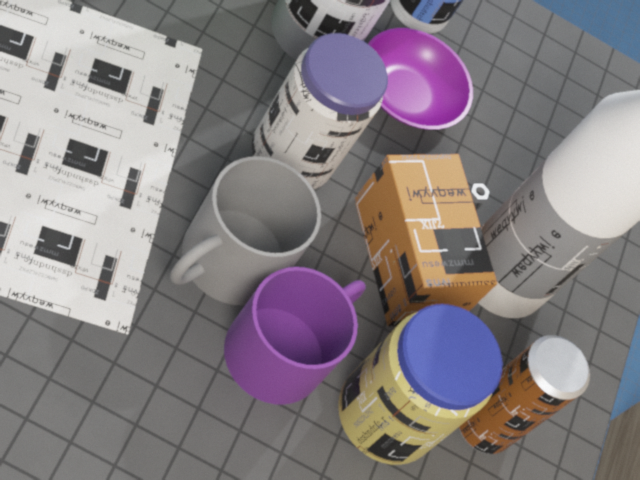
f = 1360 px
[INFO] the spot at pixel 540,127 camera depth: 133cm.
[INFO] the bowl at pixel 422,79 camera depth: 130cm.
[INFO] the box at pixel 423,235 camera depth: 112cm.
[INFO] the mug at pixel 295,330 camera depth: 112cm.
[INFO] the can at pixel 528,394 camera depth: 104cm.
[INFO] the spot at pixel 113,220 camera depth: 112cm.
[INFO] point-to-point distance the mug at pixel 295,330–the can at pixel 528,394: 20cm.
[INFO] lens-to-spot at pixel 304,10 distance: 122cm.
